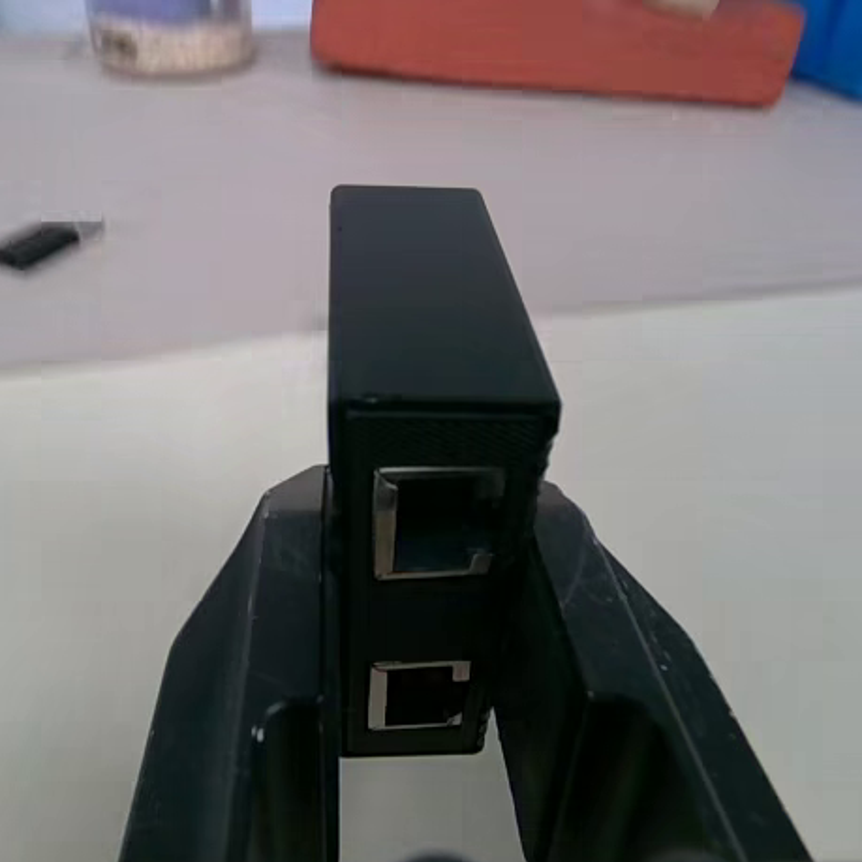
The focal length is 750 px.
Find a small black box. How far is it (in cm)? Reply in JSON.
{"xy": [444, 399], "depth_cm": 6.1}
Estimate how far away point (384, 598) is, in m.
0.07
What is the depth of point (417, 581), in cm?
7.1
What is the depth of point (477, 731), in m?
0.08
